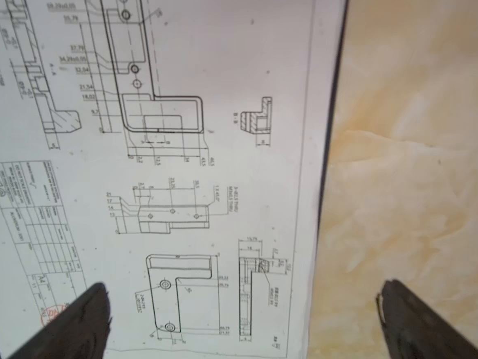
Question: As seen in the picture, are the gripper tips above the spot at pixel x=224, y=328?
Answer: yes

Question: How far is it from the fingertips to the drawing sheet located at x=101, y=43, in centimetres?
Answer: 11.8

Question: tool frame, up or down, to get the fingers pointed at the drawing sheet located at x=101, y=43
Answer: up

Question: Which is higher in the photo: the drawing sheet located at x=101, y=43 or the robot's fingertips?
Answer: the drawing sheet located at x=101, y=43

